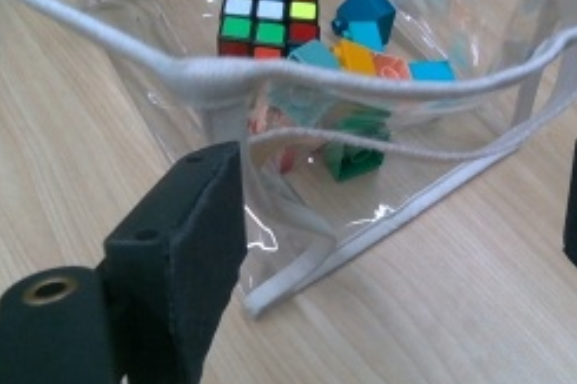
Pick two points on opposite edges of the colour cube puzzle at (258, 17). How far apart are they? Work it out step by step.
Physical size ≈ 5.3 cm
Edges: (223, 15), (317, 22)
Apparent size = √((317 - 223)² + (22 - 15)²) = 94 px
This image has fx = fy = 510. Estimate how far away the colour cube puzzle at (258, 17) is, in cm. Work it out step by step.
Depth = focal length · physical size / apparent size = 510 · 5.3 / 94 = 28.8 cm
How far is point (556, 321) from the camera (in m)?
0.276
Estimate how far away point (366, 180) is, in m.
0.307
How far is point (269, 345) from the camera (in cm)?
24.4
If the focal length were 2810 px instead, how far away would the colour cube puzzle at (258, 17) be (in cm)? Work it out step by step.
Depth = focal length · physical size / apparent size = 2810 · 5.3 / 94 = 158.4 cm
